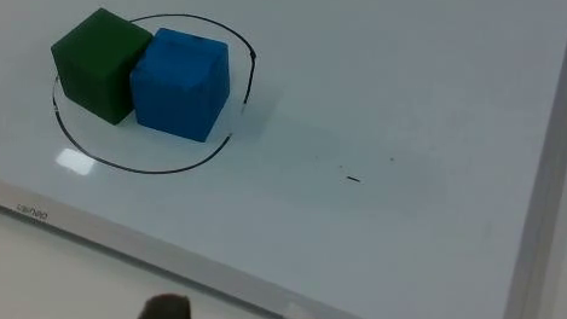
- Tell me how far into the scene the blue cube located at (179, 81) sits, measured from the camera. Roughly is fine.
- Roughly 0.45 m.
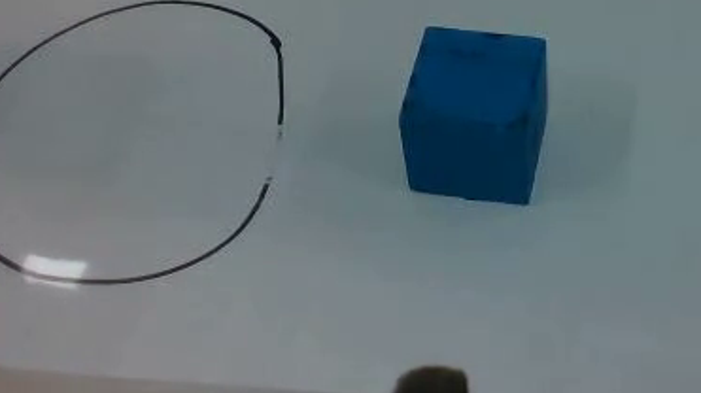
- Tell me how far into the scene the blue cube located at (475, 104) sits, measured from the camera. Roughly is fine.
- Roughly 0.43 m.
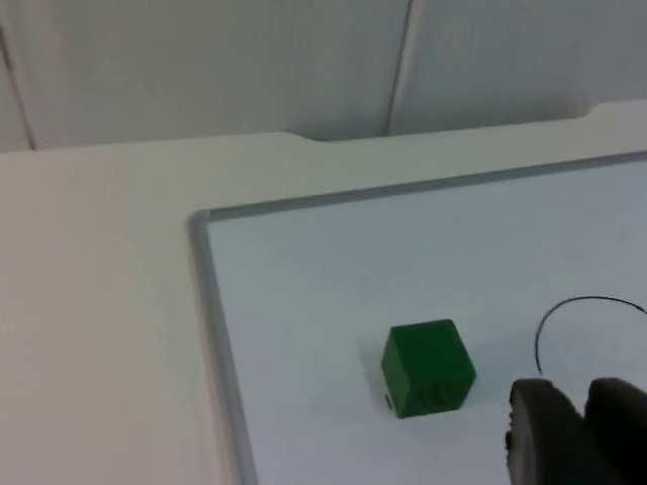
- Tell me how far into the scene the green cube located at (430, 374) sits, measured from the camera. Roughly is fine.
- Roughly 0.43 m.
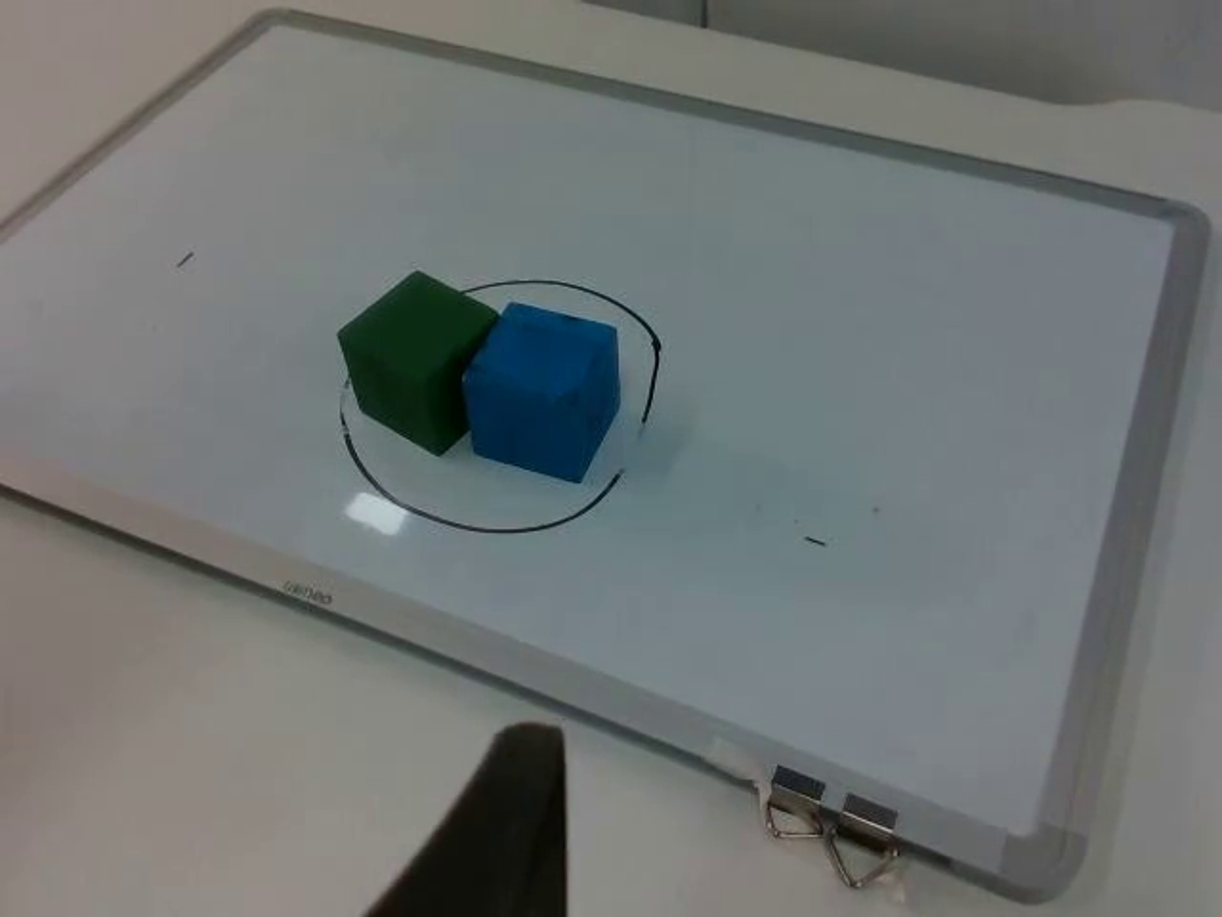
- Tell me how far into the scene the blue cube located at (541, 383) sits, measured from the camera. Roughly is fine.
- Roughly 0.45 m.
